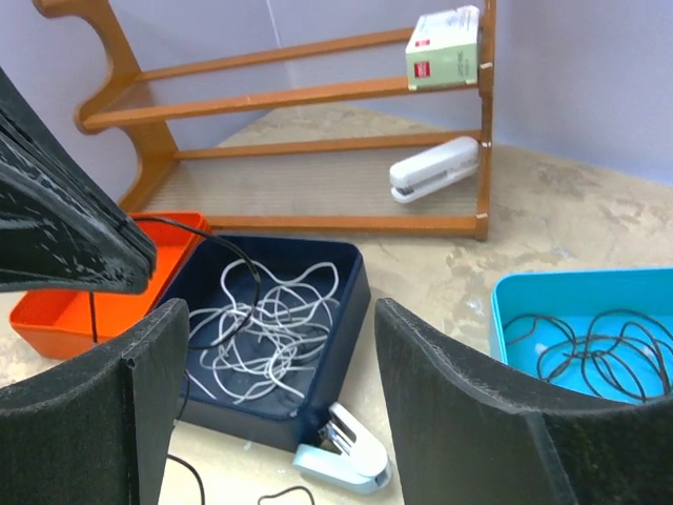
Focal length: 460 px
> How far should I advance the hand so its fingertips are level with the white stapler located at (442, 165)? Measure in centimeters. No need to be exact. Answer in JSON.
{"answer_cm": 31}
> Along the approach vector, what's the offset from the TCP to the navy tray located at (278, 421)? Measure in centimeters. No need to be exact. Answer in JSON.
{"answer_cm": 3}
> From the wrist camera, does the white stapler located at (442, 165) show up left or right of the gripper? Answer in JSON.
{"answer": "right"}
